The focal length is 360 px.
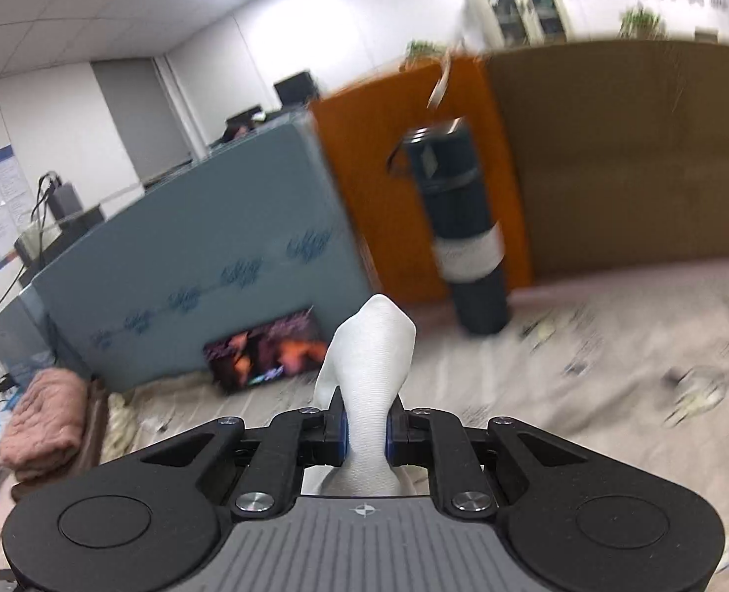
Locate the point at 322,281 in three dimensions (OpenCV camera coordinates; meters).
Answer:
(-0.048, -0.017, 0.427)

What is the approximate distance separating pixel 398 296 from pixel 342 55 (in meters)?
3.796

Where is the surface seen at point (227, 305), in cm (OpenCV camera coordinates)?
(-16.8, 1.1, 43.3)

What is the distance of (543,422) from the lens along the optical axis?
0.247 metres

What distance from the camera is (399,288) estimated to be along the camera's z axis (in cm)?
48.6

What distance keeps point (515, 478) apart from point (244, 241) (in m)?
0.385

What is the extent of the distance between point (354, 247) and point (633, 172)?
34.2cm

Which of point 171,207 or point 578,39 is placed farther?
point 171,207

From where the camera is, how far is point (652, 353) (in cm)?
26.7

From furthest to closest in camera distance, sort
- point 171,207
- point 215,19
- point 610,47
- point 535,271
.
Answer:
1. point 215,19
2. point 535,271
3. point 171,207
4. point 610,47

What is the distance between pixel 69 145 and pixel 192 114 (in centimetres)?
187.7

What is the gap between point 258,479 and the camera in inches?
2.39

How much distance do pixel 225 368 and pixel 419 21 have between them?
3.919 metres

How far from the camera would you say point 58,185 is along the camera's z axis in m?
0.412

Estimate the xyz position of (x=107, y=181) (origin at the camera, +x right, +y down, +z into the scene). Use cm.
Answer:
(-224.0, -102.1, 253.5)

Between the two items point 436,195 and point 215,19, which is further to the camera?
point 215,19

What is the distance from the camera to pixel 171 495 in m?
0.051

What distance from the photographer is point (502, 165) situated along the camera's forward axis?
0.361 m

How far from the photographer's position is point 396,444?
88 mm

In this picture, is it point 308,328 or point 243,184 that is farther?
point 308,328

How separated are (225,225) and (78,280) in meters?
0.253

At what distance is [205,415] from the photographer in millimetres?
434

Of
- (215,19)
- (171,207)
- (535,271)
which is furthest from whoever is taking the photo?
(215,19)
